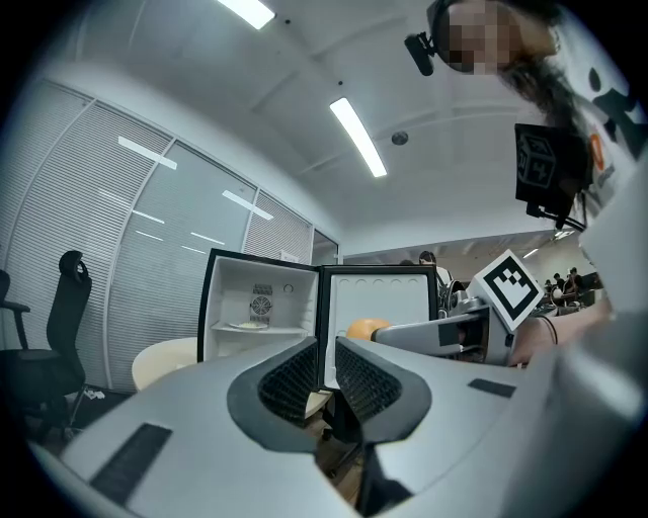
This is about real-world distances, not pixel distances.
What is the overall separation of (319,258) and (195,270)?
2.058 metres

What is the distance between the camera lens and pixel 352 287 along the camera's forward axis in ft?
1.718

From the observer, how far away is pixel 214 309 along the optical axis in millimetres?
448

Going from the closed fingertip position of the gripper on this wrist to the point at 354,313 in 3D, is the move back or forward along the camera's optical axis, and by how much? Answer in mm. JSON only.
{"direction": "forward", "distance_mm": 388}

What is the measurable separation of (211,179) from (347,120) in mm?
1566

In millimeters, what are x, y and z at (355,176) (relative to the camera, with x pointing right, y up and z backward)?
(597, 1639, -2757)

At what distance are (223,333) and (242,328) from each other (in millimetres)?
180

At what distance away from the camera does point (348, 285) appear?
530 millimetres

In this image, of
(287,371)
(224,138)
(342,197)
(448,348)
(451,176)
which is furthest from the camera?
(342,197)

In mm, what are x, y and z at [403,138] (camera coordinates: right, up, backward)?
(895, 1401, -1367)

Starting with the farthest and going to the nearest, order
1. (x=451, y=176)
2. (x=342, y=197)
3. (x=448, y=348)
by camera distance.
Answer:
(x=342, y=197)
(x=451, y=176)
(x=448, y=348)

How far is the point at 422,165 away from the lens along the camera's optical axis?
2.235 meters

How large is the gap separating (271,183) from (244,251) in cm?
106.4

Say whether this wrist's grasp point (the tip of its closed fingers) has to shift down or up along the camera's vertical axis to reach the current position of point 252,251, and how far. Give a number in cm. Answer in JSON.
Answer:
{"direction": "up", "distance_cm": 14.8}

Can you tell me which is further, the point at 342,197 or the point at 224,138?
the point at 342,197

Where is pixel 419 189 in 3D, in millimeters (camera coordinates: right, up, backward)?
(1818, 1357, -2531)

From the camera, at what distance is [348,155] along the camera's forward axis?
2322mm

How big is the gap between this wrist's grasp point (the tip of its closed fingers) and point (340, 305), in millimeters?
423

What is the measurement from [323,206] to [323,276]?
2611 mm

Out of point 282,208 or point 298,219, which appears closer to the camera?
point 282,208

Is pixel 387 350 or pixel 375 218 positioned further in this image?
pixel 375 218

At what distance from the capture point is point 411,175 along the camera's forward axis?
265.0 centimetres

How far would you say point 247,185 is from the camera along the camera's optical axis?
1.642 m

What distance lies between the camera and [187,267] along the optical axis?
105.5 cm

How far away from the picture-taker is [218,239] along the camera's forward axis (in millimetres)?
1314

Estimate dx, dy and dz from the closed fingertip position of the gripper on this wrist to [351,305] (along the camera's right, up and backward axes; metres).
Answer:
(0.082, -0.103, -0.398)

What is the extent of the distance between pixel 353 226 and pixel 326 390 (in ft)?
10.269
